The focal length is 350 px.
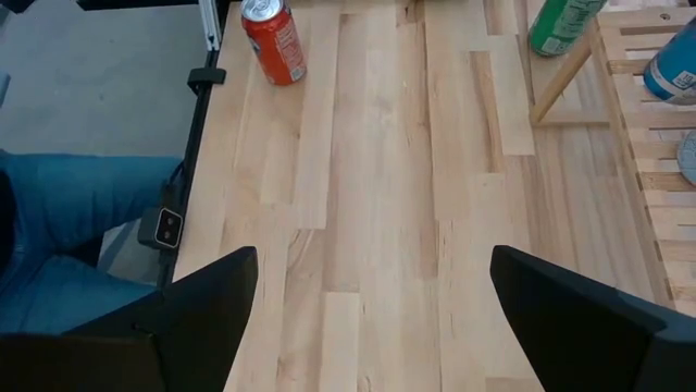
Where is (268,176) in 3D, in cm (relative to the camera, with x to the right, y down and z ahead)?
(-10.6, -2.9, 49.3)

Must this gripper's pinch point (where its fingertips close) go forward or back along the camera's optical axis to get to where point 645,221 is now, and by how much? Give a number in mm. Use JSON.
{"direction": "forward", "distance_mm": 157}

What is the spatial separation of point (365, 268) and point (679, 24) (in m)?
0.39

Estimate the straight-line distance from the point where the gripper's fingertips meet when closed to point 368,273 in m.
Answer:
0.33

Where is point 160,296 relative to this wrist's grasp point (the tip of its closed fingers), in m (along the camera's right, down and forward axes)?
(-0.048, 0.002, -0.038)

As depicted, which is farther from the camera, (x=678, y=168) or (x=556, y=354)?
(x=678, y=168)

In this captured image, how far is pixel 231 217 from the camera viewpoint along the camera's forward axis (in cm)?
47.7

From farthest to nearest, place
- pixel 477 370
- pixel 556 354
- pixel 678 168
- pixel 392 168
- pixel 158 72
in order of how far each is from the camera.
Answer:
pixel 158 72 → pixel 392 168 → pixel 477 370 → pixel 678 168 → pixel 556 354

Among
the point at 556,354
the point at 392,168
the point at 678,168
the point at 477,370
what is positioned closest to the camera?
the point at 556,354

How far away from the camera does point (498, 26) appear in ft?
1.78

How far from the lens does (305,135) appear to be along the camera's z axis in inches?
20.08

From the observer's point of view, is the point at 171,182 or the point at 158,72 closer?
the point at 171,182

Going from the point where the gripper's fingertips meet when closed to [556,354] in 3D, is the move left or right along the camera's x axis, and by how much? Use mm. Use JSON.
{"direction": "right", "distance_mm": 38}

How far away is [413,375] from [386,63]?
0.43 m

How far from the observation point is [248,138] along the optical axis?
0.52 metres

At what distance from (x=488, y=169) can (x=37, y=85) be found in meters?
2.13

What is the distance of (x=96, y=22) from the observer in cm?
179.9

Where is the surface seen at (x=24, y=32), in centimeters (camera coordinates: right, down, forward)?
(-166.5, -86.3, 182.6)

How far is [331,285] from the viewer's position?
0.43m

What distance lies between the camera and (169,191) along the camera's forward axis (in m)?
0.47

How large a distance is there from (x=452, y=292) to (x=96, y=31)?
216.7cm

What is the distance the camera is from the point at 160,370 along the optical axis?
6.0 cm

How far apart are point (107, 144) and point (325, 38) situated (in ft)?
4.53

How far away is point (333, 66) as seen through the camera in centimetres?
54.8

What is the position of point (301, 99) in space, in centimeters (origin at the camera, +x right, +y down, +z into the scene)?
(-6.4, -14.8, 53.2)

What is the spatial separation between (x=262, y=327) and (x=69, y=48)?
2056 mm

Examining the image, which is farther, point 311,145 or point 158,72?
point 158,72
